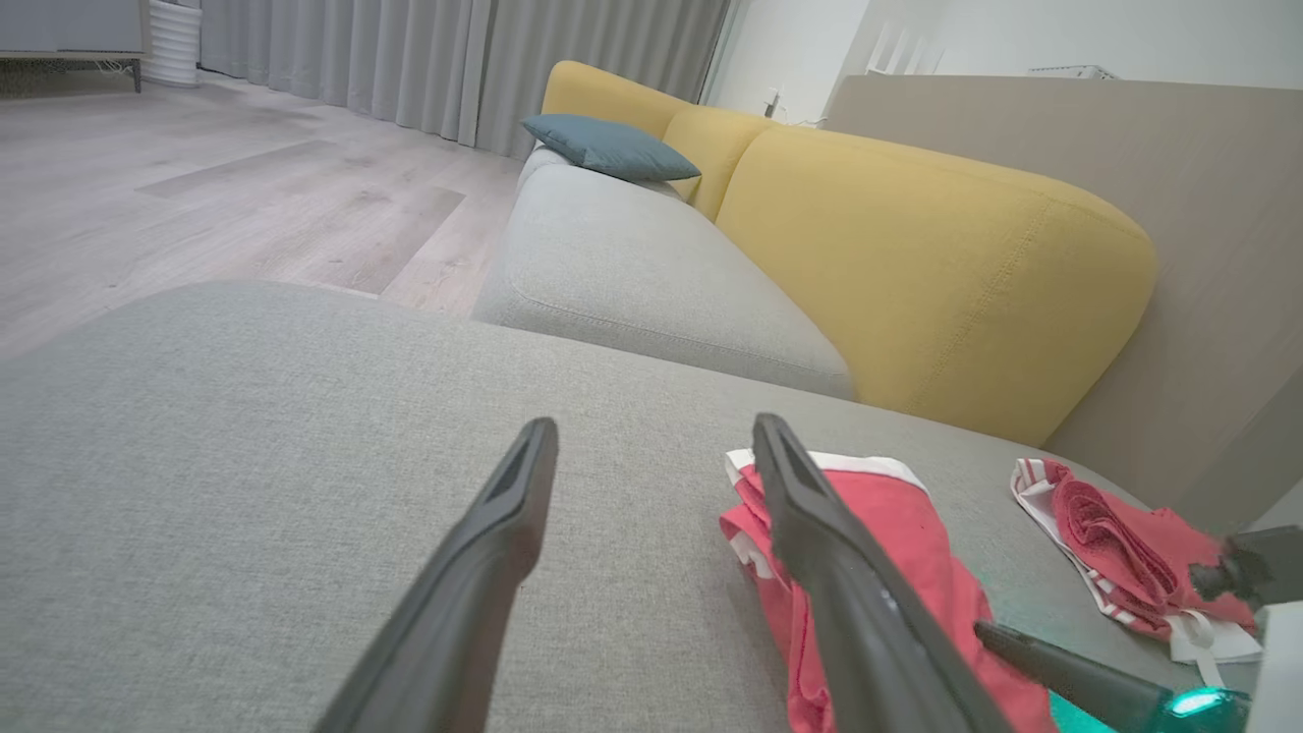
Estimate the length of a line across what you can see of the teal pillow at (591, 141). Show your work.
Physical size: about 65.0 cm
Endpoints: (524, 121), (699, 174)
Size in pixels = sqrt((699 - 524)^2 + (174 - 121)^2) = 183 px
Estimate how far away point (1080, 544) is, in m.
0.371
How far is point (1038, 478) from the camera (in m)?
0.420
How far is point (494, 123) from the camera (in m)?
3.364
